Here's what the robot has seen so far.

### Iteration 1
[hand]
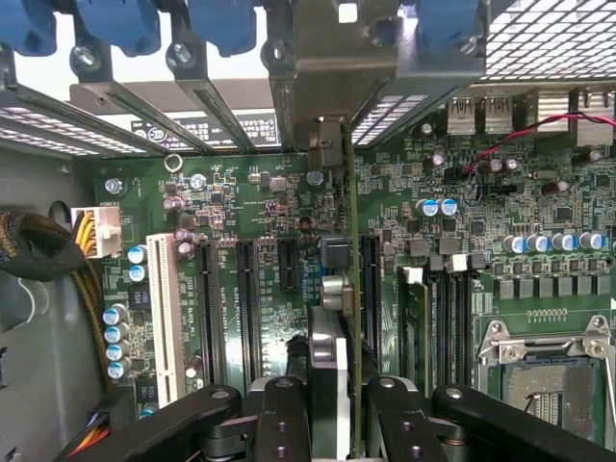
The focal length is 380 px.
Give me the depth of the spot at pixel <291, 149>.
~18.6 centimetres

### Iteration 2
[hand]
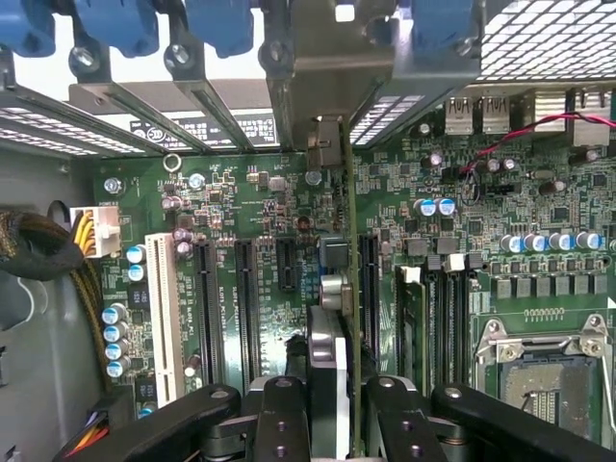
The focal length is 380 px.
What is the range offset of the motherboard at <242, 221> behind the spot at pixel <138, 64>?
~11.1 centimetres
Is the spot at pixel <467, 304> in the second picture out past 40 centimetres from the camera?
No

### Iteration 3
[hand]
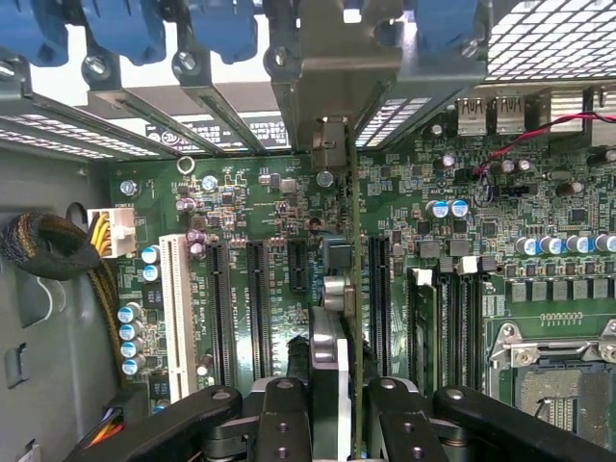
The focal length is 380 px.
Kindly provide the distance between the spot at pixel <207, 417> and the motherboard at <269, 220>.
~11.6 centimetres
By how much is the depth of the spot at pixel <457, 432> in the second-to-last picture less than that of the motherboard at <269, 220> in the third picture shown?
10.0 centimetres

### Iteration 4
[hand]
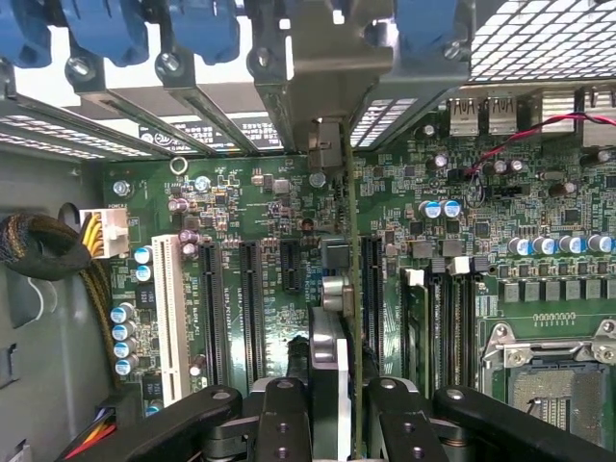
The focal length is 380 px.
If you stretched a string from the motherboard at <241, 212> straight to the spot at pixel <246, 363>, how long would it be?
~7.9 centimetres
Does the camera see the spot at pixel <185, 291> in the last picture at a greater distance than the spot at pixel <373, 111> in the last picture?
Yes

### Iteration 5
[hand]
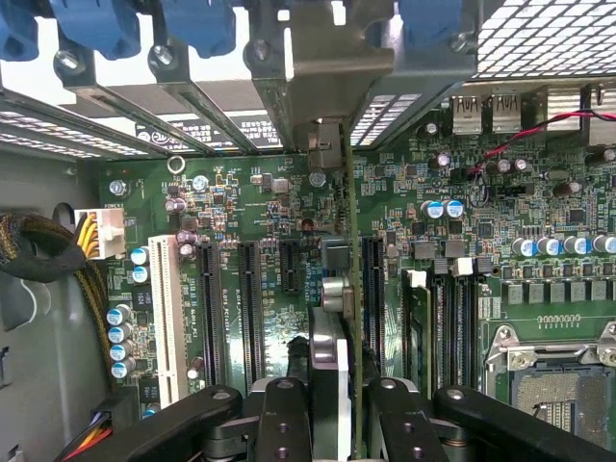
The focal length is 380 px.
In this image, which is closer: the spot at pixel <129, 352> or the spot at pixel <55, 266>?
The spot at pixel <55, 266>
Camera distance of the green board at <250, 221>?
~19.0 centimetres

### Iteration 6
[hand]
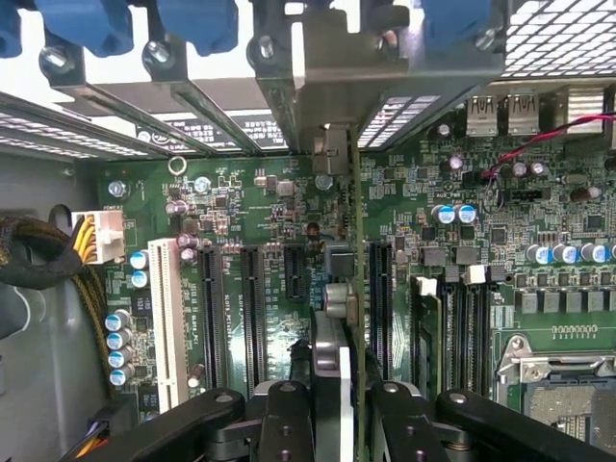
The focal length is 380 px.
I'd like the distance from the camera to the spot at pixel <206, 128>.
~12.1 centimetres
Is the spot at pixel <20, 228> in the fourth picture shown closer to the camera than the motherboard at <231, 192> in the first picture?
Yes
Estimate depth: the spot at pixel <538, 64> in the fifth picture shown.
~13.4 centimetres
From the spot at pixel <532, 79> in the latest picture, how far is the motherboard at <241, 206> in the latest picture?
~13.2 centimetres
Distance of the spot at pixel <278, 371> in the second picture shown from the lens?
~19.7 centimetres
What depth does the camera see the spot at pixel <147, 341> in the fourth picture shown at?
~19.8 centimetres
